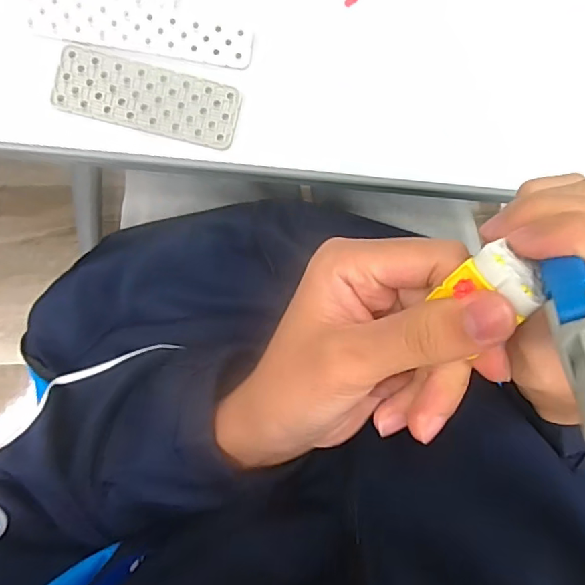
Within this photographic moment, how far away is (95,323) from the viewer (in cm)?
43.8

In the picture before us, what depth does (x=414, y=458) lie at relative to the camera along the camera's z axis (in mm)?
290

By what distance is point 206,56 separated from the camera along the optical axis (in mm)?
300

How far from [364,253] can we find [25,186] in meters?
0.865

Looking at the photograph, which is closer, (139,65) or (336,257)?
(336,257)

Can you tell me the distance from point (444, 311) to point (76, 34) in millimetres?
265

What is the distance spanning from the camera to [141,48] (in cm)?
30.1

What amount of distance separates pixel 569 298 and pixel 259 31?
0.242m

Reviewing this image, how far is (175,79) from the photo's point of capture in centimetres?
30.1

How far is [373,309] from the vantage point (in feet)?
0.621

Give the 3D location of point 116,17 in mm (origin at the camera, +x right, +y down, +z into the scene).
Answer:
(-97, -155, 299)

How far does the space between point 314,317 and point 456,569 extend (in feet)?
0.442

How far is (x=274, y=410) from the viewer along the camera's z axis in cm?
19.7

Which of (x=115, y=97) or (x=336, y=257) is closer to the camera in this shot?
(x=336, y=257)

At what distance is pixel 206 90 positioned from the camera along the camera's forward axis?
0.989 ft

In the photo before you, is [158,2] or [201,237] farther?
[201,237]

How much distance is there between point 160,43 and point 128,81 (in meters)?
0.028

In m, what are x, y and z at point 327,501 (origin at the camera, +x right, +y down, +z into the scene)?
(0.020, 0.111, 0.284)

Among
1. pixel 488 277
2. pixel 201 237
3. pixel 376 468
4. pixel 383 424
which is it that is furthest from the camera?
pixel 201 237

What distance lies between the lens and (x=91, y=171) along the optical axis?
77.9 centimetres

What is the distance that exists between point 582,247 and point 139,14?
271 mm

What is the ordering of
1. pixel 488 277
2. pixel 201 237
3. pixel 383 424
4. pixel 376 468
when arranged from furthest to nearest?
pixel 201 237, pixel 376 468, pixel 383 424, pixel 488 277

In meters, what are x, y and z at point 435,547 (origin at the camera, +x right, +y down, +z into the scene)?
(0.068, 0.119, 0.244)
